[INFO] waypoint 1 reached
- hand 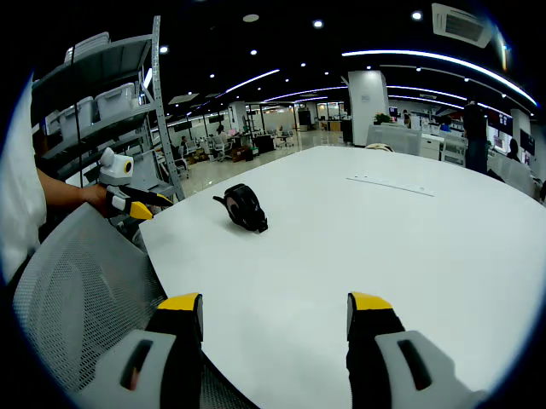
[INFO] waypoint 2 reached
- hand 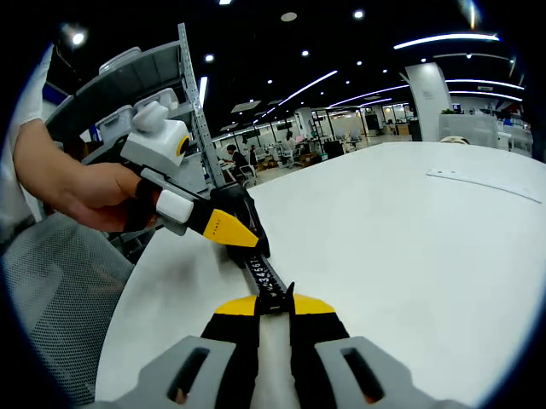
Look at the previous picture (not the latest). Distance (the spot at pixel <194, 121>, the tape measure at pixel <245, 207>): 626 cm.
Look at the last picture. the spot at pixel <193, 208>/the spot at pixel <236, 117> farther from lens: The spot at pixel <236, 117>.
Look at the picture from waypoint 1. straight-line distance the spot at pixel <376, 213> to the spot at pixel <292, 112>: 577 cm.
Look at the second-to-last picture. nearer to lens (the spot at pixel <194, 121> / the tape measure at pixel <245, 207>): The tape measure at pixel <245, 207>.
